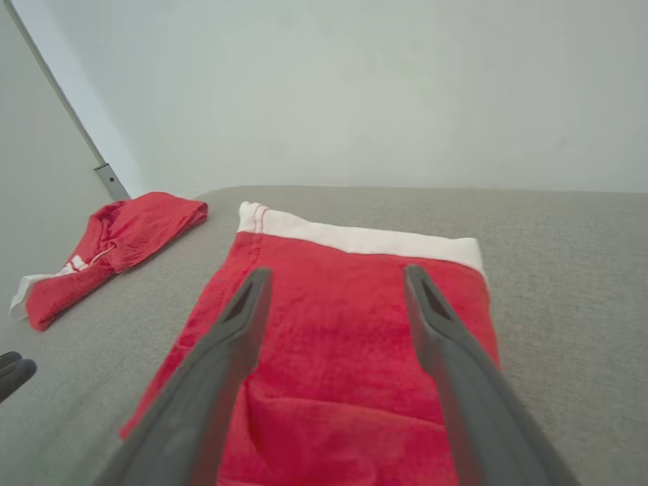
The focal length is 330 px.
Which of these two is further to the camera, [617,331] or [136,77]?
[136,77]

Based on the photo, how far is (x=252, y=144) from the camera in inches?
31.56

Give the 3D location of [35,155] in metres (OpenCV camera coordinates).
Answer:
(-0.795, -0.241, 0.957)

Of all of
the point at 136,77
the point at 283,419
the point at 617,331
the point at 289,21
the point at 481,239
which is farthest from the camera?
the point at 136,77

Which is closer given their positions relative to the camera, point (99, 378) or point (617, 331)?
point (617, 331)

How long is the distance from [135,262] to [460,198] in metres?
0.397

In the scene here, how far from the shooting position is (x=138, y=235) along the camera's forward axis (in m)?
0.440

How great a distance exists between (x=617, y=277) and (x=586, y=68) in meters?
0.339

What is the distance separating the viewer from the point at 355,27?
539 millimetres

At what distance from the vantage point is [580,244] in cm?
23.7

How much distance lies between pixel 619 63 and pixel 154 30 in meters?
0.888

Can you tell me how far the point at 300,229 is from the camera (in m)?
0.203

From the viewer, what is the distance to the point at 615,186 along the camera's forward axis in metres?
0.427

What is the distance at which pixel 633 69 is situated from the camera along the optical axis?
36.6 cm

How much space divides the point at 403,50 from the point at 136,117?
82.5 centimetres

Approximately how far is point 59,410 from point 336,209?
33.4 cm

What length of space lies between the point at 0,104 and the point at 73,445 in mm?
1022

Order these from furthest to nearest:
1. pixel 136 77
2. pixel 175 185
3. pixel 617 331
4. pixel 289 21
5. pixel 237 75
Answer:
pixel 175 185, pixel 136 77, pixel 237 75, pixel 289 21, pixel 617 331

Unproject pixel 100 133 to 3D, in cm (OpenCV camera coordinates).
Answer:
(-75.0, -36.8, 117.6)

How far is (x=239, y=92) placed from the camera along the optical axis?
0.743 m

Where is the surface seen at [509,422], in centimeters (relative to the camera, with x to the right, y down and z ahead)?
(3.5, 3.4, 5.6)

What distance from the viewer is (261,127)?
756mm

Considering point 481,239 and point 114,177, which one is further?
point 114,177
